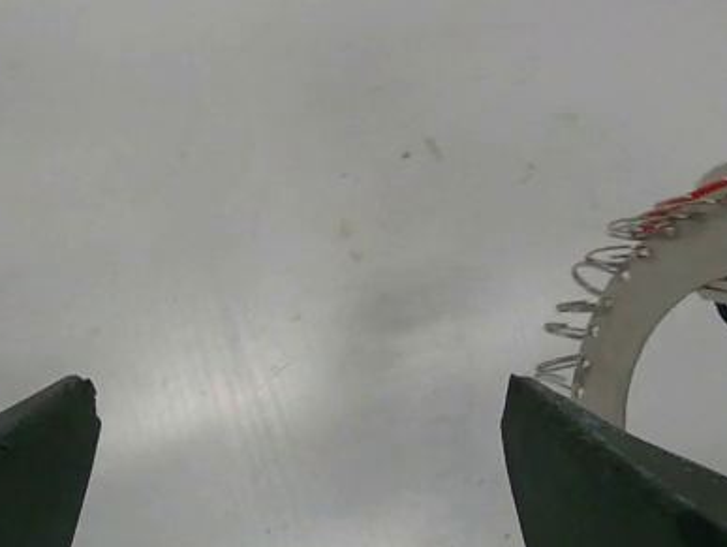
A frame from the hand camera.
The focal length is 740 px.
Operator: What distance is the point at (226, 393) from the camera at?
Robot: around 12.5 inches
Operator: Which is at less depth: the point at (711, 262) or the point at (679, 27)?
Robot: the point at (711, 262)
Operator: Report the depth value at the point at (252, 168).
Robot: around 13.4 inches
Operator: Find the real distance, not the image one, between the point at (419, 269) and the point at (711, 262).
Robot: around 6.1 inches
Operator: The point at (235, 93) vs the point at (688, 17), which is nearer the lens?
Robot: the point at (235, 93)
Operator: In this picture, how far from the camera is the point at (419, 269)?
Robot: around 14.3 inches
